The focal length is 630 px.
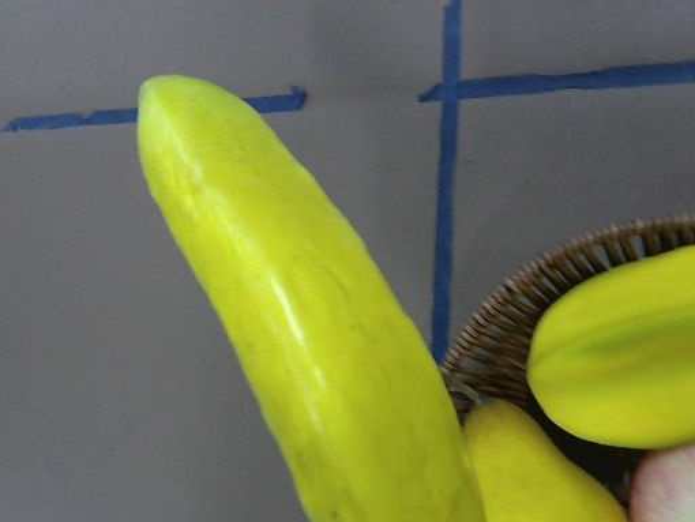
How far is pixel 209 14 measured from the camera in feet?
1.322

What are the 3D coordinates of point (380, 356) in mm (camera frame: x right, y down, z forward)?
(7, 20, 132)

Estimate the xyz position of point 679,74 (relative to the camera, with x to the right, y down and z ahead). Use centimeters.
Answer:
(15.4, -8.6, 29.0)

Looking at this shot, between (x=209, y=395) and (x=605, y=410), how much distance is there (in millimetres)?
246

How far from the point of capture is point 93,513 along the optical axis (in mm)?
438

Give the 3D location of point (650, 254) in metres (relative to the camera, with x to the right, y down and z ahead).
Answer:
(0.126, -0.003, 0.262)

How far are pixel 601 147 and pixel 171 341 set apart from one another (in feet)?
0.926

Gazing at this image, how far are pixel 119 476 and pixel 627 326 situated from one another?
34.7 centimetres

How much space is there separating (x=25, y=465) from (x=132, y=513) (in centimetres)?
10.5

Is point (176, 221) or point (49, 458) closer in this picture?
point (176, 221)

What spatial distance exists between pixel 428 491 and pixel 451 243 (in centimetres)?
21.8

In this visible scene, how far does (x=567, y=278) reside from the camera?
27.5 cm

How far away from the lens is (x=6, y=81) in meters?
0.482

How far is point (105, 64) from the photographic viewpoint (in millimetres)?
439

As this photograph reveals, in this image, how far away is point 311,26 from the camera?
372 millimetres

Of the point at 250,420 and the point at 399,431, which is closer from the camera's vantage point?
the point at 399,431

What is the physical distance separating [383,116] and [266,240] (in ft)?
0.739

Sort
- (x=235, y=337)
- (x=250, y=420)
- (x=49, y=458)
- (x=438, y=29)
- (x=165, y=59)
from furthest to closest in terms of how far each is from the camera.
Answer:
1. (x=49, y=458)
2. (x=165, y=59)
3. (x=250, y=420)
4. (x=438, y=29)
5. (x=235, y=337)

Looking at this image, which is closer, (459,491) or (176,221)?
(459,491)

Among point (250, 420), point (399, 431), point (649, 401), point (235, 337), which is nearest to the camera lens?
point (399, 431)

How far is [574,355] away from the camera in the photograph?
0.789 ft

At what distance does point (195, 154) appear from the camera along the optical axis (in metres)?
0.158

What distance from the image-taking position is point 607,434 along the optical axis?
23.8 centimetres
